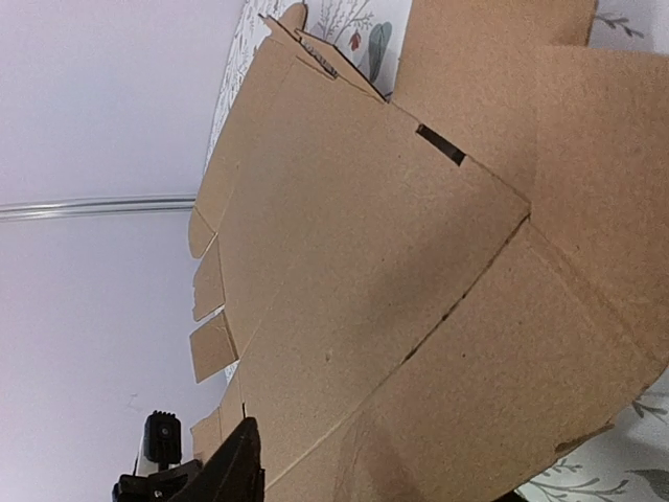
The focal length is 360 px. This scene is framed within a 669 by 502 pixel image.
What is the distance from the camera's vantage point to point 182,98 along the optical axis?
0.552m

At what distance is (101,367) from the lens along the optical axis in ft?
1.976

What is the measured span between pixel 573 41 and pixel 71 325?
85.8cm

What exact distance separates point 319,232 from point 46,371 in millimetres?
749

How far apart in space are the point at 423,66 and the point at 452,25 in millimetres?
21

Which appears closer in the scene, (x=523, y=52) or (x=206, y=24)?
(x=523, y=52)

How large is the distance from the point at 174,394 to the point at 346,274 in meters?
0.668

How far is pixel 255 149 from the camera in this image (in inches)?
10.16

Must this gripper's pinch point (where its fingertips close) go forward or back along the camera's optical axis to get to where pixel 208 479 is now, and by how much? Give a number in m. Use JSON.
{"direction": "back", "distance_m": 0.032}

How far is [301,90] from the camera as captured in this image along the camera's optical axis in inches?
8.32

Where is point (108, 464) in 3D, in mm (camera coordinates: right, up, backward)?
(-455, -431, -519)

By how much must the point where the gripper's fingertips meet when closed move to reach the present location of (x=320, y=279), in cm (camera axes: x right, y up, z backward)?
(-0.8, 3.9, -6.9)

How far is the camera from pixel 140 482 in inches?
8.89

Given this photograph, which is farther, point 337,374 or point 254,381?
point 254,381

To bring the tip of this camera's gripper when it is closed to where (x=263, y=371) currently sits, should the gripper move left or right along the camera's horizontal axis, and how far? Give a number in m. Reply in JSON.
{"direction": "left", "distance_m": 0.042}

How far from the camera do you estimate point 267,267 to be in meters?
0.208

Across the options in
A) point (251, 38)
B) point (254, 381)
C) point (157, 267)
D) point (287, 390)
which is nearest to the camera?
point (287, 390)

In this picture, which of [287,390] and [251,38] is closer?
[287,390]

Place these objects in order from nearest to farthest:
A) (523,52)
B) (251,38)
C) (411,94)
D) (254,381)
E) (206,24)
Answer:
(523,52) < (411,94) < (254,381) < (251,38) < (206,24)

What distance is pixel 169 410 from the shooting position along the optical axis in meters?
0.627

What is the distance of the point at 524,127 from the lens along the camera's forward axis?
9.1 centimetres

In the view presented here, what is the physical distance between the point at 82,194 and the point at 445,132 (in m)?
0.861

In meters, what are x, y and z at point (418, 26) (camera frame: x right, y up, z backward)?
(0.035, 0.093, -0.127)

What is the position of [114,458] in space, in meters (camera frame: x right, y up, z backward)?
(-0.443, -0.420, -0.532)

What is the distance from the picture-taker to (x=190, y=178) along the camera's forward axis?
2.525 ft

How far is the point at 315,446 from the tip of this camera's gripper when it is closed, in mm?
57

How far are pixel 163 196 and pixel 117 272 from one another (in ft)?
0.716
